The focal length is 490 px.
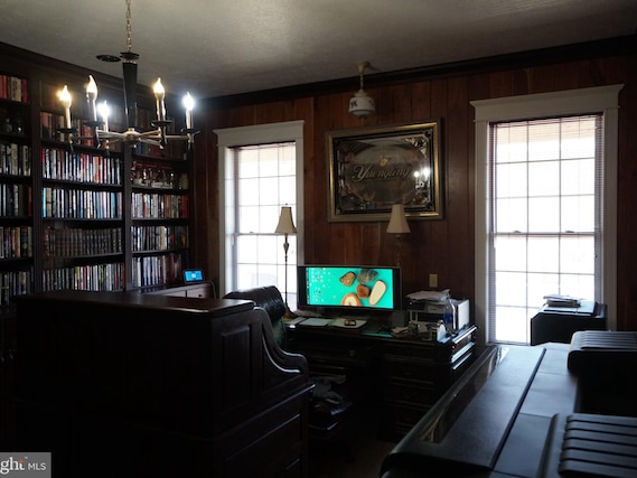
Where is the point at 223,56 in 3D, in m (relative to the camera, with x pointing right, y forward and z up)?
(-0.70, 3.64, 1.34)

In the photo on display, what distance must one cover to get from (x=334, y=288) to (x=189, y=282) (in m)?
1.58

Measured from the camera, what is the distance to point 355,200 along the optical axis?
4.20 m

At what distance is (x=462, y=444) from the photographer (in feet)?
2.89

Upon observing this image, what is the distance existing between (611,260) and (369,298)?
67.8 inches

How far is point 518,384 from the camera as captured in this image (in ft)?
3.98

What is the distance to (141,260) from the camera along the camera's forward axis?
4619mm

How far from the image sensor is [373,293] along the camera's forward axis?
3859mm

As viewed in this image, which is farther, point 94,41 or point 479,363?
point 94,41

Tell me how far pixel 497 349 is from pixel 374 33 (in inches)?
90.9

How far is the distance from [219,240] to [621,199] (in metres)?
3.45

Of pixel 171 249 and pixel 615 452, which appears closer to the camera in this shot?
pixel 615 452

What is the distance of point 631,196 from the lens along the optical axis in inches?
129

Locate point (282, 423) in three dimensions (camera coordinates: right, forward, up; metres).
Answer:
(-0.14, 2.00, -0.75)

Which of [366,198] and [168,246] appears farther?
[168,246]

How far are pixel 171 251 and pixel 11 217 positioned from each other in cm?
159

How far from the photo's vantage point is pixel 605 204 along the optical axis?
131 inches

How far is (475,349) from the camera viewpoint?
373 cm

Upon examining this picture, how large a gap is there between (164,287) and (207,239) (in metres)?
0.64

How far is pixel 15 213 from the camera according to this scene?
3.62 meters

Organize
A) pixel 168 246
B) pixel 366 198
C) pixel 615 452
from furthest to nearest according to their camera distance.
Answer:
1. pixel 168 246
2. pixel 366 198
3. pixel 615 452

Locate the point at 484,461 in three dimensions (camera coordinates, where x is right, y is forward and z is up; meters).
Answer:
(0.28, 0.83, -0.38)

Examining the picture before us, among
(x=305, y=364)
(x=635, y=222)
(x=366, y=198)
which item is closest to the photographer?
(x=305, y=364)
